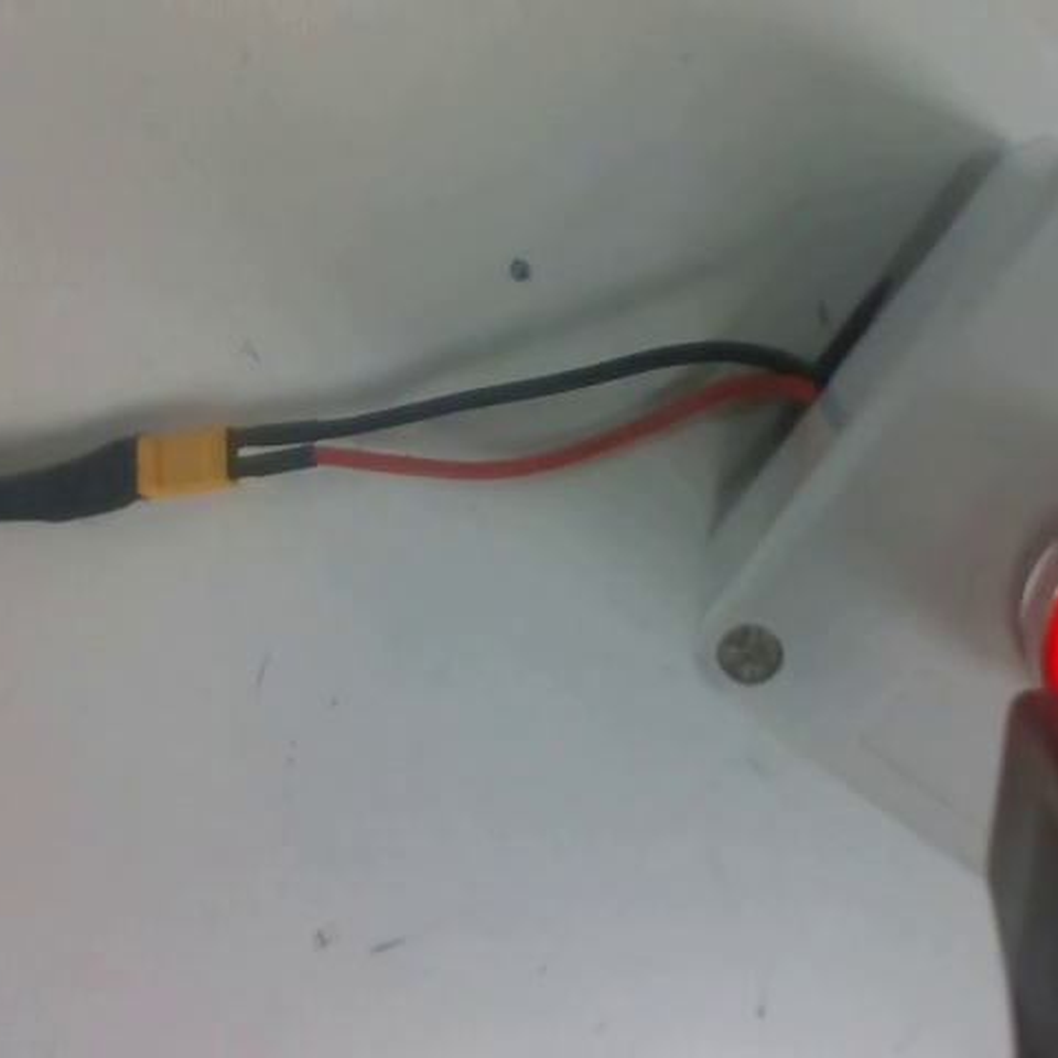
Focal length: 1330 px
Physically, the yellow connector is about 0.016 m in length.
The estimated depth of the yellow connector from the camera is 0.223 m.
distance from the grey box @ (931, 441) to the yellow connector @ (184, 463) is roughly 0.132 m
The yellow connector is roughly 0.010 m across.
